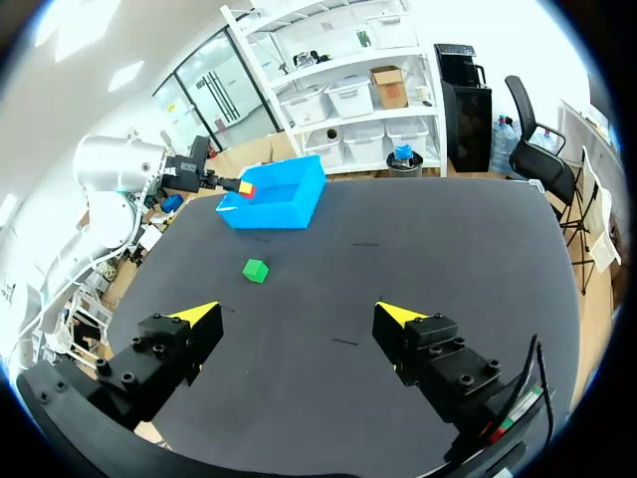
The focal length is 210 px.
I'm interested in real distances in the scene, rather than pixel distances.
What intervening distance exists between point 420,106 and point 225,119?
145.63 inches

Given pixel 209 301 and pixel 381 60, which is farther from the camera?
pixel 381 60

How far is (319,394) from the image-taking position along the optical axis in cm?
20.6

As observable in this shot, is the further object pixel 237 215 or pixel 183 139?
pixel 183 139

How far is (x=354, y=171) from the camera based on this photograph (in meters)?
1.67

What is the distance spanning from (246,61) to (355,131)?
267.5 cm

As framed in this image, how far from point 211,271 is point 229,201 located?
0.18 m

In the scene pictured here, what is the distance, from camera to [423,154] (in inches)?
49.85

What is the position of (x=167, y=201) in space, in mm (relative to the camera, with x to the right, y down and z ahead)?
(-2190, -487, 2782)

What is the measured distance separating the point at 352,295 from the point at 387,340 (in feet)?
0.68

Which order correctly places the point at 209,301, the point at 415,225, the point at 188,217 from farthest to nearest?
the point at 188,217, the point at 209,301, the point at 415,225

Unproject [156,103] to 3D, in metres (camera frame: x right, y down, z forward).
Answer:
(-3.518, -3.044, 3.289)

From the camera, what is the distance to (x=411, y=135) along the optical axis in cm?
120.2

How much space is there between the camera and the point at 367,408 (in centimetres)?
17.3

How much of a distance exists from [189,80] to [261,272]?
14.932ft

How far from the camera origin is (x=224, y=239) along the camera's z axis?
50.2 cm

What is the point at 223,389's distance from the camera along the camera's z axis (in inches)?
9.54

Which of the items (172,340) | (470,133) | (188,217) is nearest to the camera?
(172,340)

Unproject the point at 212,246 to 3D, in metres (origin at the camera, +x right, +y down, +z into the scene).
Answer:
(-0.242, 0.036, 0.504)

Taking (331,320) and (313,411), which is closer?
(313,411)

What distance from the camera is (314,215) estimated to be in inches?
17.06

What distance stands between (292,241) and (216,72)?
403.0 centimetres

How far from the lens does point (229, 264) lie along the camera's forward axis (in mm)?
434
